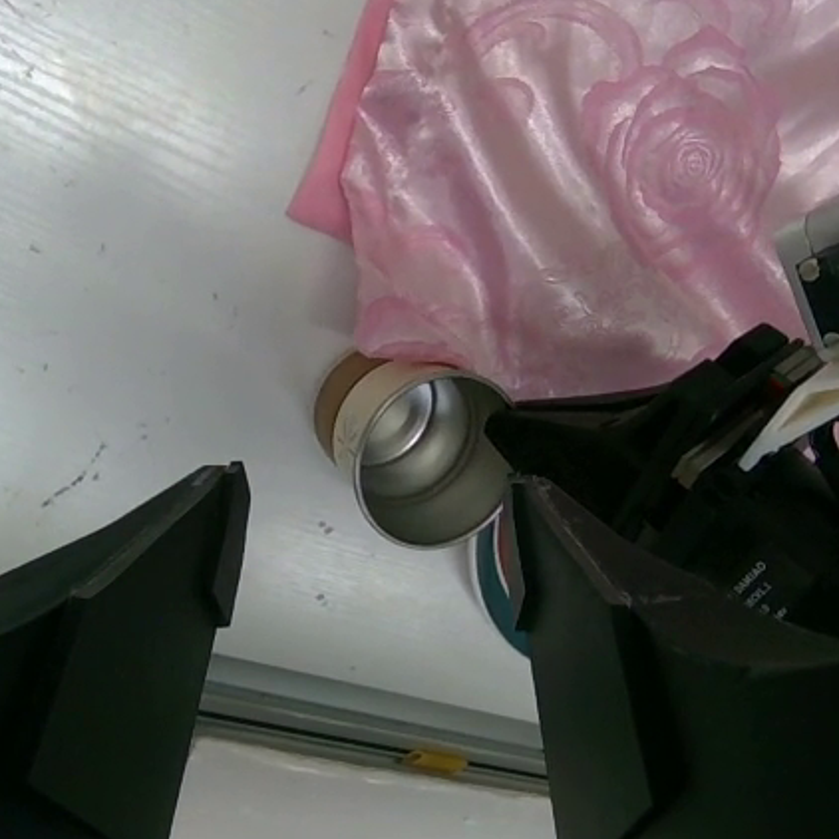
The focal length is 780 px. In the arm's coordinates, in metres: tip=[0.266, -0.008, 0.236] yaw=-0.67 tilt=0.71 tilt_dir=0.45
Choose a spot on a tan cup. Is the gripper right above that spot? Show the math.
Tan cup: at (418, 456)
Spot straight below the gripper: (215, 315)
Error right in the picture ≈ 0.088 m
Error up in the picture ≈ -0.067 m
Picture right, in the arm's axes = (cos(yaw), sin(yaw)) = (cos(-0.67), sin(-0.67)) = (0.784, -0.621)
Picture up, in the arm's axes = (-sin(yaw), cos(yaw)) = (0.621, 0.784)
Move = error right × picture right + error up × picture up = 0.088 × (0.784, -0.621) + (-0.067) × (0.621, 0.784) = (0.027, -0.107) m
New position = tip + move = (0.266, -0.008) + (0.027, -0.107) = (0.293, -0.115) m
Distance to move = √(0.027² + (-0.107)²) = 0.110 m
Lined up (within 0.02 m)? 0.110 ≥ 0.02, so no
